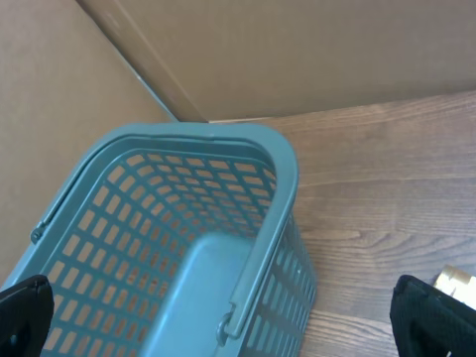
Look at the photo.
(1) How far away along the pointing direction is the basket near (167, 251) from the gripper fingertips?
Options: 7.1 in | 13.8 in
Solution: 13.8 in
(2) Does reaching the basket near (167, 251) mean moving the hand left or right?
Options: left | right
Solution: left
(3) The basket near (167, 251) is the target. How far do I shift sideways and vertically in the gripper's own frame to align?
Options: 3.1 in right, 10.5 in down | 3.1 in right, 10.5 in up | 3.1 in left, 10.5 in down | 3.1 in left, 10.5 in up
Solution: 3.1 in left, 10.5 in down
